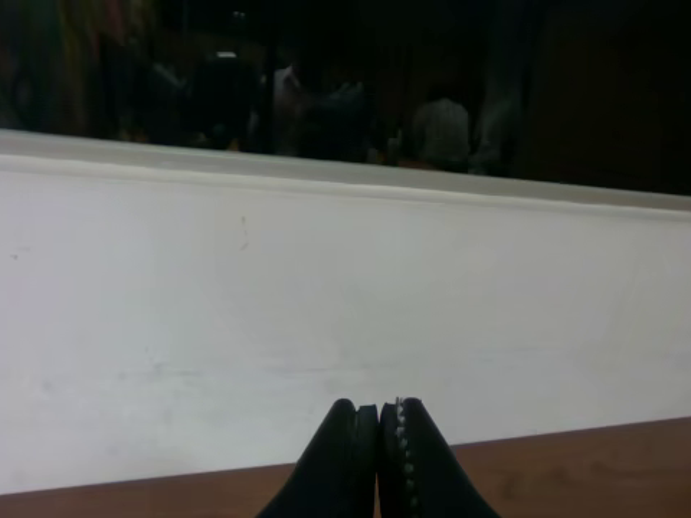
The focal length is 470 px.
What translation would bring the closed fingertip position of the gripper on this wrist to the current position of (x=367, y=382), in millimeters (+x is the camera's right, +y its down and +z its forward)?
(23, 121, 494)

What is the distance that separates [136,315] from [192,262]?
80mm

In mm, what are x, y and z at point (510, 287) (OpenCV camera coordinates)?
(212, 36, 586)

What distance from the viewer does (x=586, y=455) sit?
674 mm

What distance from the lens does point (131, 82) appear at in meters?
0.524

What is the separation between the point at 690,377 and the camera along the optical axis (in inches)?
29.60

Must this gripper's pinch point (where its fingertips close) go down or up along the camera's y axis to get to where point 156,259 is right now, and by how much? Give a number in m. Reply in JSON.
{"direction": "up", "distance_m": 0.033}

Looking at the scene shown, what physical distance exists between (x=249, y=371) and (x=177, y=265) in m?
0.150

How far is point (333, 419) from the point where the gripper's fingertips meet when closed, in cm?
1.6

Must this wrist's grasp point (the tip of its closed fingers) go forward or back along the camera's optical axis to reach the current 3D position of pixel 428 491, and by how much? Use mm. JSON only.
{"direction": "back", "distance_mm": 36}

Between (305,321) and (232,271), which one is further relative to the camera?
(305,321)

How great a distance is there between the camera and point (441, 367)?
60.8 cm

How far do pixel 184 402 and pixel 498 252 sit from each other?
0.406 metres

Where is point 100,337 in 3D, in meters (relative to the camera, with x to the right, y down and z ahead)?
(-0.247, 0.079, 0.488)

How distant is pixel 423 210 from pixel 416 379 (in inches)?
8.96

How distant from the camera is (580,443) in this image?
0.697m

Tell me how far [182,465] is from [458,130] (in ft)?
1.795

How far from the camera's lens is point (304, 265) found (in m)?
0.509

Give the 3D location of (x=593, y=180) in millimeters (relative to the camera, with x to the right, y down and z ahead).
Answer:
(383, -121, 693)

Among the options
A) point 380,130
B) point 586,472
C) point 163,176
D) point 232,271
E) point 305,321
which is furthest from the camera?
point 586,472

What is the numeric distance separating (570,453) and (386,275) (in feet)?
1.382

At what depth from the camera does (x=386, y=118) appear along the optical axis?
1.952 feet

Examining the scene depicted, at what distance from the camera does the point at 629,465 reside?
0.660m

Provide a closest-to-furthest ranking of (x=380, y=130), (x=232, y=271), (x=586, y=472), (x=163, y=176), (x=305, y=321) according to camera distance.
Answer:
(x=163, y=176), (x=232, y=271), (x=305, y=321), (x=380, y=130), (x=586, y=472)

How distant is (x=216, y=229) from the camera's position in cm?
47.4

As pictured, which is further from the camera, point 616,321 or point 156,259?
point 616,321

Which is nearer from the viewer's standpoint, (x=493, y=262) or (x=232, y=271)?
(x=232, y=271)
